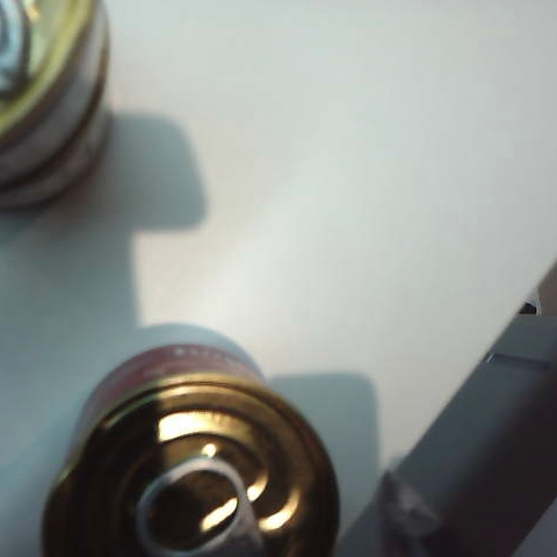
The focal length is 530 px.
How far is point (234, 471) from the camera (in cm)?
9.7
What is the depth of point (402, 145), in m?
0.139
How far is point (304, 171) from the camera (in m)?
0.134
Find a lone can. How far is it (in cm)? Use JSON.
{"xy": [194, 470], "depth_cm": 9.7}
